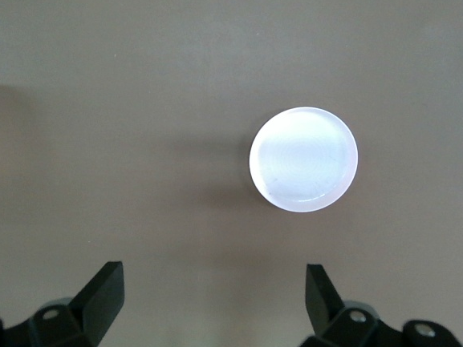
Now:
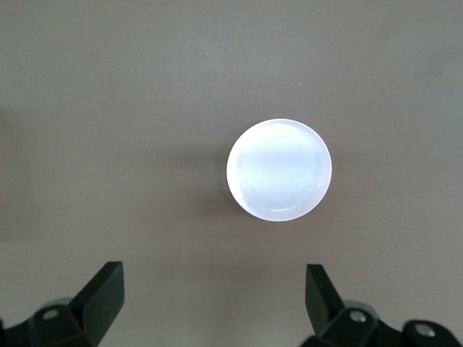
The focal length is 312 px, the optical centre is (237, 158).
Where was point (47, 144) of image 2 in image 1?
[67, 126]
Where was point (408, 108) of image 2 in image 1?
[440, 100]
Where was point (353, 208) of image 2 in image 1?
[377, 202]
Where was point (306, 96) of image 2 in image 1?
[334, 84]
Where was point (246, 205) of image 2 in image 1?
[268, 195]
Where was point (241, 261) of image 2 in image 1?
[259, 251]
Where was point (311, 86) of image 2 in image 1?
[340, 73]
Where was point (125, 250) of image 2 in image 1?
[143, 236]
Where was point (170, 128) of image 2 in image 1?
[192, 113]
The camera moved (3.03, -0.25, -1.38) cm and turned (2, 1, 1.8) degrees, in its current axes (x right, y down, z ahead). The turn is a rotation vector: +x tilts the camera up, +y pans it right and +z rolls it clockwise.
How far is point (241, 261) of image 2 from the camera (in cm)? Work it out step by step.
Same point in image 1: (259, 251)
Lens distortion: small
Without the rotation = (259, 251) rotated by (-2, -1, -1.8) degrees = (257, 262)
Disparity in x = 257 - 241 = 16 px
Pixels from centre = 257 - 237 = 20 px
Depth = (focal length * move right - pixels from centre * move ahead) / disparity = (312 * 3.03 - 20 * (-1.38)) / 16 = (945.36 - (-27.6)) / 16 = 972.96 / 16 = 60.8 cm
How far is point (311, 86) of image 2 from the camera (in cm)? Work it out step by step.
Same point in image 1: (340, 73)
Lens distortion: small
Without the rotation = (340, 73) rotated by (-2, -1, -1.8) degrees = (331, 82)
Disparity in x = 331 - 311 = 20 px
Pixels from centre = 331 - 237 = 94 px
Depth = (focal length * move right - pixels from centre * move ahead) / disparity = (312 * 3.03 - 94 * (-1.38)) / 20 = (945.36 - (-129.72)) / 20 = 1075.08 / 20 = 53.8 cm
